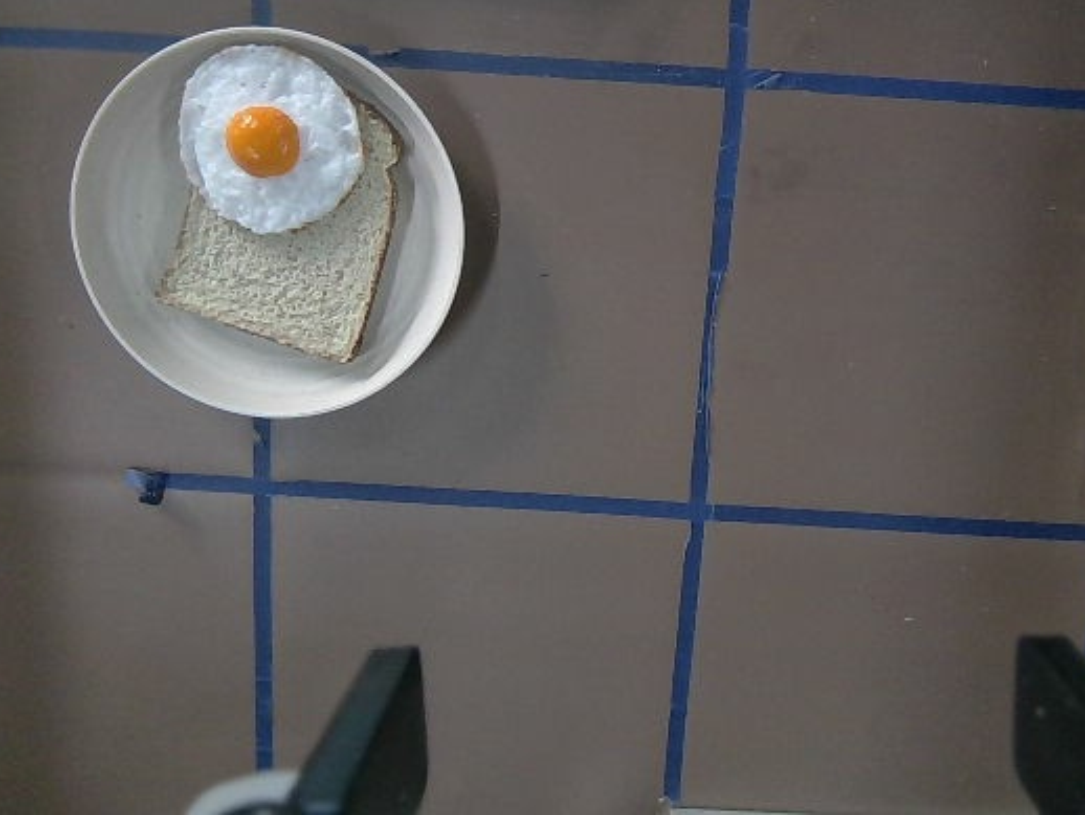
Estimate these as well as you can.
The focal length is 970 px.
How wide should I open the fingers to get around the plate at (130, 187)? (in millimeters) Tell me briefly. -> Maybe 197 millimeters.
